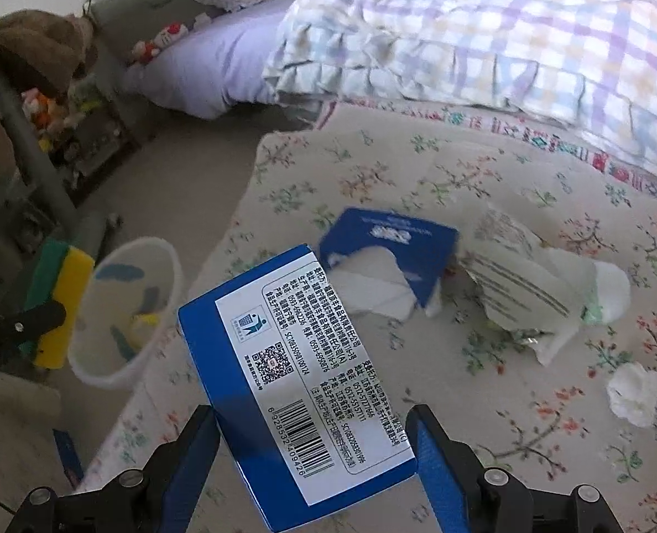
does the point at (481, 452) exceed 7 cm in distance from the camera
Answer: Yes
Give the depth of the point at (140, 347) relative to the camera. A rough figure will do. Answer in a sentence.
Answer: It's about 44 cm away.
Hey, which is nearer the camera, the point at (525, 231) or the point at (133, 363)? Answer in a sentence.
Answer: The point at (525, 231) is nearer the lens.
